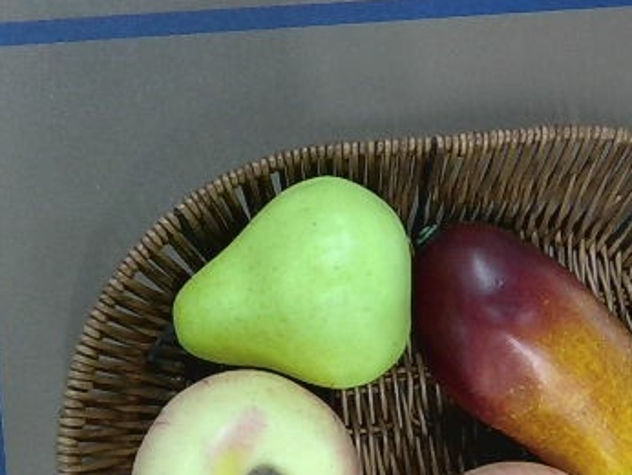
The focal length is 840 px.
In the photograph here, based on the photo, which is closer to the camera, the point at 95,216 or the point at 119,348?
the point at 119,348

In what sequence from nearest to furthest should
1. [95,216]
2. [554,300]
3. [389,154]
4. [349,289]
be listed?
[349,289], [554,300], [389,154], [95,216]

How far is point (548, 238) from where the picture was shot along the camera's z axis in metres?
0.364

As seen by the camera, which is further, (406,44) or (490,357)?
(406,44)

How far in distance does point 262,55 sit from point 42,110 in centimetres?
9.5

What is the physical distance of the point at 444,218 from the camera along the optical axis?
1.160ft

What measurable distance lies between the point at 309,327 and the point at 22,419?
5.18 inches

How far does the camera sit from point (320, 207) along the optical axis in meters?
0.291

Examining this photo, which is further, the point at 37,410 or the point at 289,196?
the point at 37,410

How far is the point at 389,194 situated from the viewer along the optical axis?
0.341 metres

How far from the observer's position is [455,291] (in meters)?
0.306

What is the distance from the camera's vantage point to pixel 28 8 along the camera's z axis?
0.354 metres

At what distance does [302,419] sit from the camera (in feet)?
0.911

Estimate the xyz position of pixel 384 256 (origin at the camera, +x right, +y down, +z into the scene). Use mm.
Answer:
(23, 7, 284)

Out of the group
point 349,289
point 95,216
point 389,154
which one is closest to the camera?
point 349,289

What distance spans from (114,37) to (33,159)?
0.204 feet

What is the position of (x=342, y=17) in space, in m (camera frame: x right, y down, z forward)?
(0.011, -0.096, 0.376)

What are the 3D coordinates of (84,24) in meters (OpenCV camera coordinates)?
(-0.097, -0.089, 0.357)

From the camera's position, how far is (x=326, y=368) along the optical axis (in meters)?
0.292

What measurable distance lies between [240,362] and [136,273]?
5.2cm

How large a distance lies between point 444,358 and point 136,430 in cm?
12.2

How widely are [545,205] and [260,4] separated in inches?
5.87

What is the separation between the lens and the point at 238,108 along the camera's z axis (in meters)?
0.363
